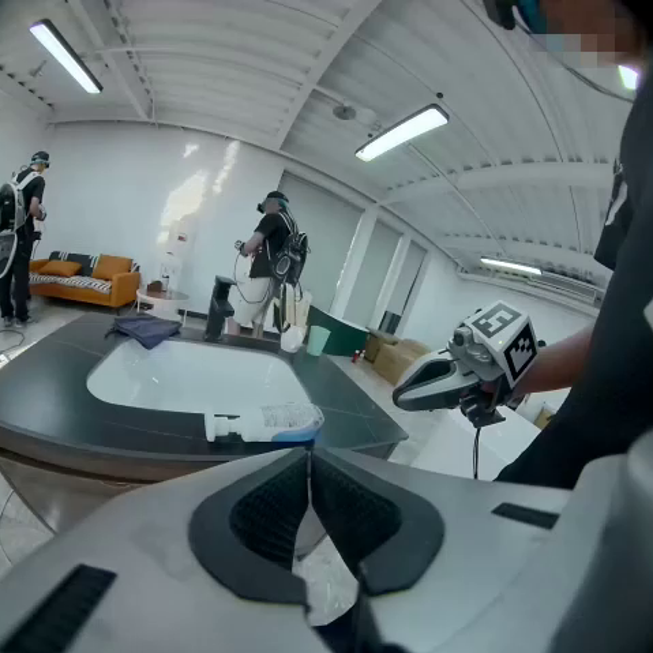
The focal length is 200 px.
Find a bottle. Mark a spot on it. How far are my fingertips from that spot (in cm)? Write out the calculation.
Where the fingertips would meet: at (317, 442), depth ≈ 11.0 cm
Bottle: at (292, 423), depth ≈ 27.9 cm
Forward = object depth - fingertip depth = 27.9 - 11.0 = 16.9 cm
Right of the fingertips ≈ -2.3 cm
Down from the fingertips ≈ 5.2 cm
Total distance = √(forward² + right² + down²) = √(16.9² + (-2.3)² + 5.2²) = 17.8 cm
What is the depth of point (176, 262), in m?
2.360
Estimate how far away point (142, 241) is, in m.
2.236
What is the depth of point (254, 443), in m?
0.272
